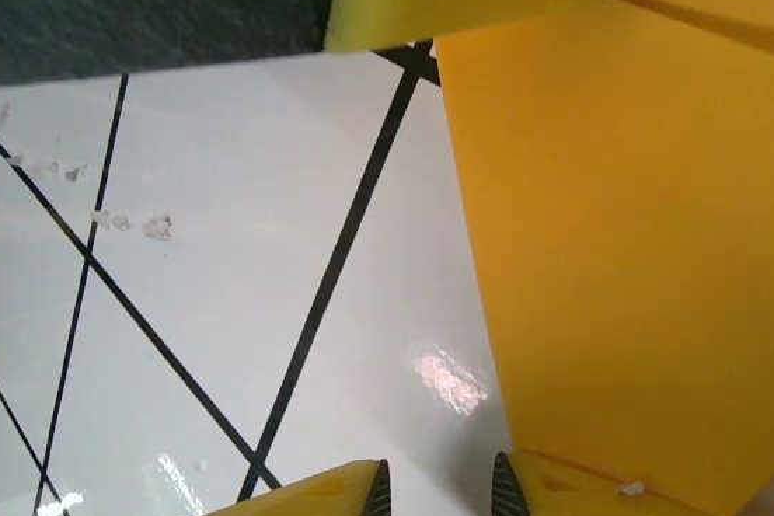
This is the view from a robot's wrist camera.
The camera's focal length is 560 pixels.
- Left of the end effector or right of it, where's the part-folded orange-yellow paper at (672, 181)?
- Right.
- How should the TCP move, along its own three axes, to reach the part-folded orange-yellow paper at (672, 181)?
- Right 0.031 m; up 0.051 m; forward 0.006 m.
